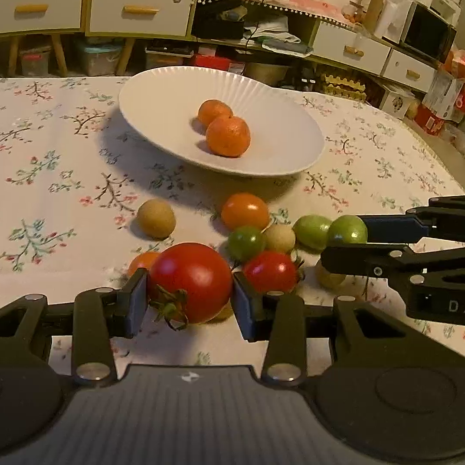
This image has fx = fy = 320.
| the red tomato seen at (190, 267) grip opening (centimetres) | 3.6 |
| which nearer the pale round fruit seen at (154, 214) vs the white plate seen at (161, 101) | pale round fruit |
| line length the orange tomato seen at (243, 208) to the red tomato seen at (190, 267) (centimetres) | 11.5 |
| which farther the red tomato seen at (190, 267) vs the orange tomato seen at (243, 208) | orange tomato |
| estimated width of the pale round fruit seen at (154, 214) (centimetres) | 2.6 |
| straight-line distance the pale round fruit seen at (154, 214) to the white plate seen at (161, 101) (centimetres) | 16.2 |
